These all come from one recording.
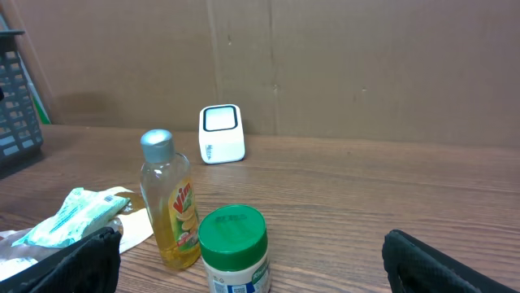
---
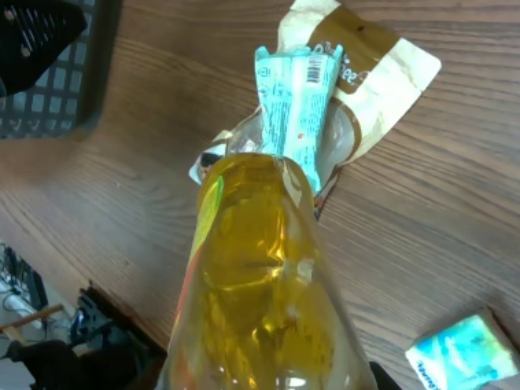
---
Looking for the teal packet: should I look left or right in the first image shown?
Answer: left
